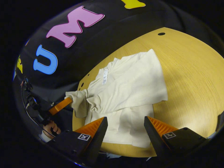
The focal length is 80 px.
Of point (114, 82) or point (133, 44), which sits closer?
point (114, 82)

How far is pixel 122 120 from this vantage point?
213mm

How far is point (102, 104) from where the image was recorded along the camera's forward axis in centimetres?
35.0

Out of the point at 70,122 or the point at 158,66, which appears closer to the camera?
the point at 158,66

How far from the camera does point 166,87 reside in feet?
0.525

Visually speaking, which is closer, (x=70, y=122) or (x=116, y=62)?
(x=116, y=62)

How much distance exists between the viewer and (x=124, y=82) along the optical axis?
297 mm

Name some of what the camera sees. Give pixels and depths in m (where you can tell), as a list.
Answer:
- garment [133, 84]: 0.258 m
- table [196, 76]
- sleeve cuff [77, 102]: 0.326 m

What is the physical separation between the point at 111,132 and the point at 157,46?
0.489 metres

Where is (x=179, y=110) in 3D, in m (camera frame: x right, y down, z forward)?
(0.162, 0.076, 0.117)

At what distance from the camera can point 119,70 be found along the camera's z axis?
38.5 centimetres

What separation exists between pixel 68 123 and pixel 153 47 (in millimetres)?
1340

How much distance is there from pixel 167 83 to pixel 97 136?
0.226 m

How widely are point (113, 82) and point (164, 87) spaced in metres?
0.228

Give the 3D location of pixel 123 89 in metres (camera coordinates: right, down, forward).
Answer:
(0.044, 0.023, 0.282)

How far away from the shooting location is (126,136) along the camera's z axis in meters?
0.173

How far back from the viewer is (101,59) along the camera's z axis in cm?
65.7

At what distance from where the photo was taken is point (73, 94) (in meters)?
0.332
